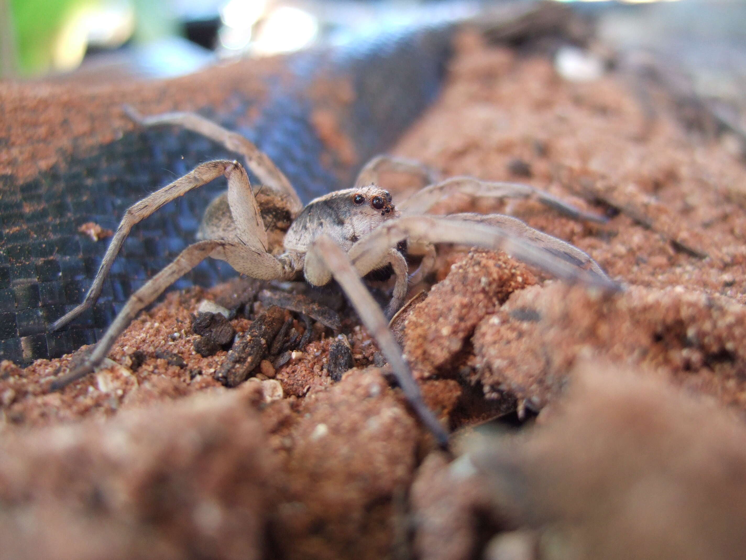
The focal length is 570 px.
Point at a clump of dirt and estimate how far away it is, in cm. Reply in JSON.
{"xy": [459, 308], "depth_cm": 4.7}
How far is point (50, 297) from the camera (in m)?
0.055
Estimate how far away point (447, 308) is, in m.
0.048
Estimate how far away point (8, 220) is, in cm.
5.7
